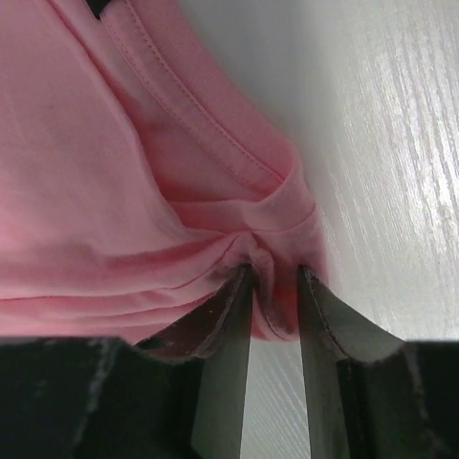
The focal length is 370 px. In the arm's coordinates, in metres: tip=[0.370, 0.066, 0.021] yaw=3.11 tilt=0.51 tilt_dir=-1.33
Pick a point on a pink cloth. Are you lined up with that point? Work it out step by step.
Pink cloth: at (126, 179)
Spot straight below the gripper: (270, 272)
Error right in the image ~ -0.054 m
Error up in the image ~ 0.037 m
Image right, in the arm's axes = (cos(yaw), sin(yaw)) = (cos(3.11), sin(3.11)) = (-1.000, 0.032)
Image up, in the arm's axes = (-sin(yaw), cos(yaw)) = (-0.032, -1.000)
Move = error right * image right + error up * image up = -0.054 * (-1.000, 0.032) + 0.037 * (-0.032, -1.000) = (0.053, -0.039) m
New position = tip + move = (0.370, 0.066) + (0.053, -0.039) = (0.423, 0.027) m
Length of the move = sqrt(0.053**2 + (-0.039)**2) = 0.066 m
Lined up (within 0.02 m)? 0.066 >= 0.02, so no
